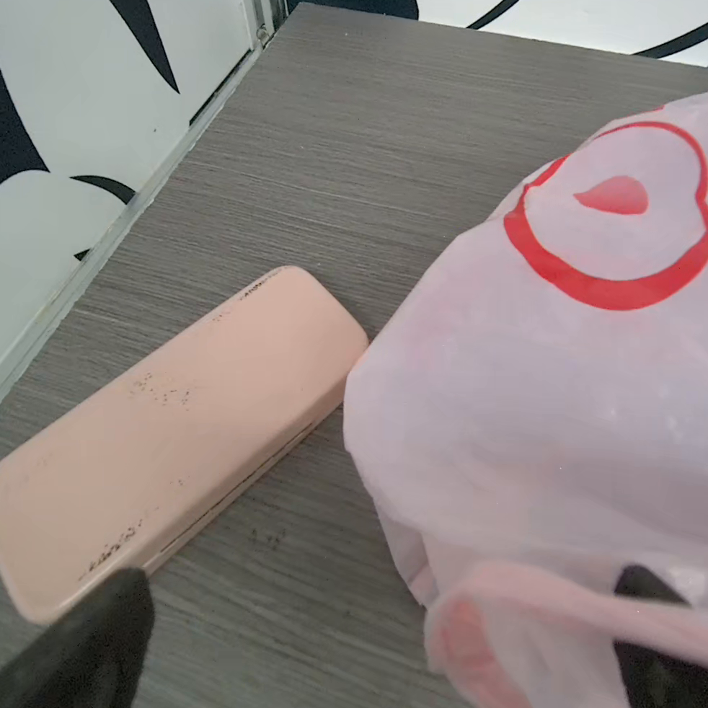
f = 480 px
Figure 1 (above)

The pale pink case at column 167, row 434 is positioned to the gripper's left.
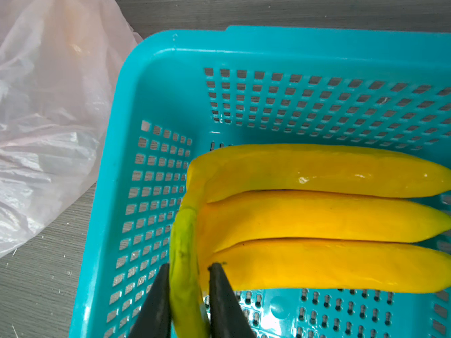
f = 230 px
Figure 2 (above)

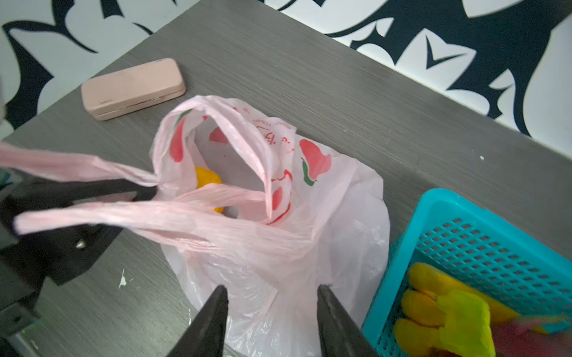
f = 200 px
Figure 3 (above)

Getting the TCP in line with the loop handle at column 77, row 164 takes 0.15 meters left and 0.03 meters up.
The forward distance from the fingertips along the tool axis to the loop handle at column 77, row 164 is 0.08 meters.
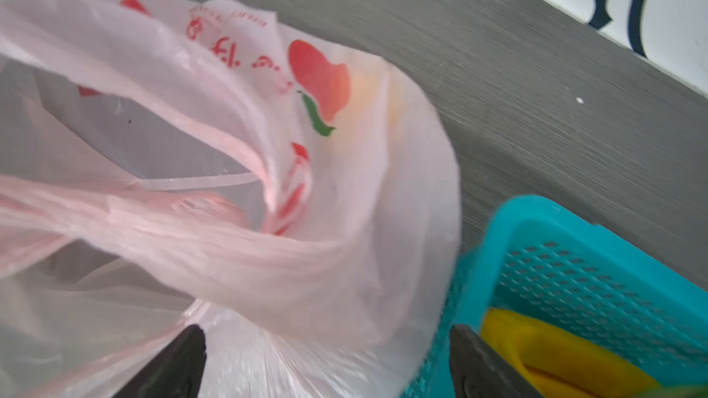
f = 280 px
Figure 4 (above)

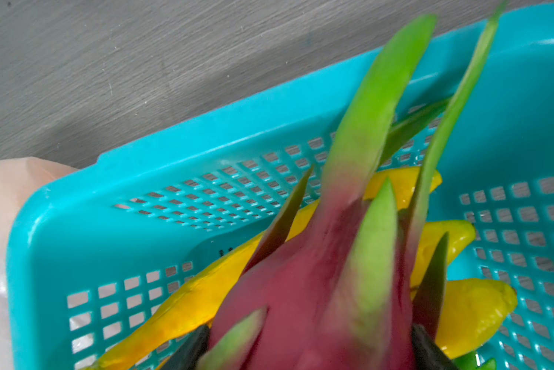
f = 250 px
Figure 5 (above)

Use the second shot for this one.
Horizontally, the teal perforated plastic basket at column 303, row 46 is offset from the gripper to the right.
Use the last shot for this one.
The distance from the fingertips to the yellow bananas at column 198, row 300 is 0.07 meters.
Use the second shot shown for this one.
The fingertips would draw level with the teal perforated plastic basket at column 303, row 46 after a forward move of 0.06 meters.
